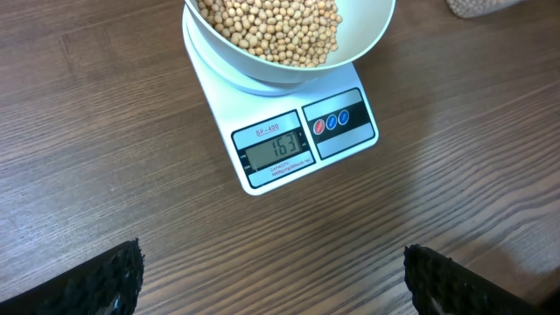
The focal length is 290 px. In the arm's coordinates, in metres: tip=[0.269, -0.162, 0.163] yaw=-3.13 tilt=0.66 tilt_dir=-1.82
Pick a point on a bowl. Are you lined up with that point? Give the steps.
Bowl: at (366, 14)
Going straight down, the gripper lands at: (240, 227)
Offset right in the image ≈ 0.094 m
Offset up in the image ≈ 0.180 m
Image right, in the arm's axes = (cos(yaw), sin(yaw)) = (cos(-3.13), sin(-3.13)) = (-1.000, -0.012)
Image up, in the arm's axes = (-sin(yaw), cos(yaw)) = (0.012, -1.000)
Move = offset right · image right + offset up · image up = 0.094 · (-1.000, -0.012) + 0.180 · (0.012, -1.000) = (-0.092, -0.181) m
Target = tip + move = (0.269, -0.162) + (-0.092, -0.181) = (0.177, -0.343) m
Length of the move = √((-0.092)² + (-0.181)²) = 0.203 m
Lined up (within 0.02 m)? 0.203 ≥ 0.02, so no
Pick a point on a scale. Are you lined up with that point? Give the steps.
Scale: at (294, 127)
Going straight down, the gripper lands at: (240, 227)
Offset right in the image ≈ 0.046 m
Offset up in the image ≈ 0.093 m
Image right, in the arm's axes = (cos(yaw), sin(yaw)) = (cos(-3.13), sin(-3.13)) = (-1.000, -0.012)
Image up, in the arm's axes = (-sin(yaw), cos(yaw)) = (0.012, -1.000)
Move = offset right · image right + offset up · image up = 0.046 · (-1.000, -0.012) + 0.093 · (0.012, -1.000) = (-0.045, -0.094) m
Target = tip + move = (0.269, -0.162) + (-0.045, -0.094) = (0.224, -0.256) m
Length of the move = √((-0.045)² + (-0.094)²) = 0.104 m
Lined up (within 0.02 m)? 0.104 ≥ 0.02, so no
